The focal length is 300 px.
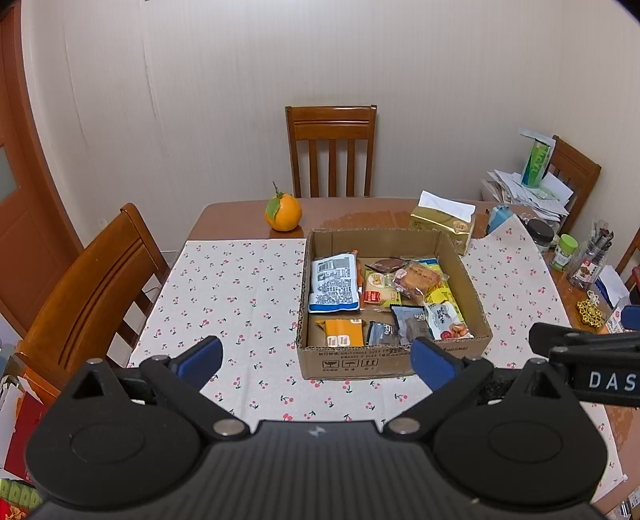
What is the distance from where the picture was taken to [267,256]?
0.592 m

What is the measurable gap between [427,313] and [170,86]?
1.412m

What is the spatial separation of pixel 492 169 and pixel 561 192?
400 mm

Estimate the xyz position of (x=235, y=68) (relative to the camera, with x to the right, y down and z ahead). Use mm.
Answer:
(-356, -873, 1049)

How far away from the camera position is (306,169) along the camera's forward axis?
4.341 ft

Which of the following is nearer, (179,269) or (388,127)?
(179,269)

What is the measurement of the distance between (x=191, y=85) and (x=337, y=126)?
70.8 cm

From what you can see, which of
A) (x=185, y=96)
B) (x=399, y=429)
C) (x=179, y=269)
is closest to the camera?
(x=399, y=429)

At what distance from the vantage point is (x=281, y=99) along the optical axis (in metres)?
1.155

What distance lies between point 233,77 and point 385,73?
0.658 meters

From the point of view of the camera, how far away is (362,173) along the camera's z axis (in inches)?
52.27

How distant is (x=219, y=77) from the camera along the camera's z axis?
1070 millimetres

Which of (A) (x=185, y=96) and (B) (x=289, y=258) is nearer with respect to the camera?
(B) (x=289, y=258)

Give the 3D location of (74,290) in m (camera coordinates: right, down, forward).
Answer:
(-0.423, 0.037, 0.393)

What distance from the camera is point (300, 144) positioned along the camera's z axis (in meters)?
1.249

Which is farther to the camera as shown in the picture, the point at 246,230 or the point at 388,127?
the point at 388,127

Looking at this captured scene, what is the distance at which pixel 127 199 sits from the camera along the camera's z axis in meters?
1.480

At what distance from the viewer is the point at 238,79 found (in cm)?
108.3

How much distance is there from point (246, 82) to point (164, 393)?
1.358 m

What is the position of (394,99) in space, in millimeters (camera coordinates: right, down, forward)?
(343, -753, 1139)

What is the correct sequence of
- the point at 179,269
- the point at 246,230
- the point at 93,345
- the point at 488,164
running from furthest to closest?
the point at 488,164 > the point at 246,230 > the point at 179,269 > the point at 93,345

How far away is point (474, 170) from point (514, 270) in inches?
40.50

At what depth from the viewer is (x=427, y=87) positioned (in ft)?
3.569
